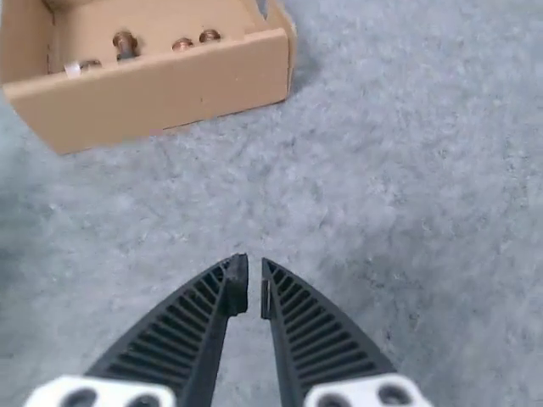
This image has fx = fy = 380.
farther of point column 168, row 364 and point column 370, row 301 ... point column 370, row 301
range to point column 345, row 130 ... 30.2 cm
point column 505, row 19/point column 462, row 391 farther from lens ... point column 505, row 19
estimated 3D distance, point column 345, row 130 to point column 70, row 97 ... 19.6 cm
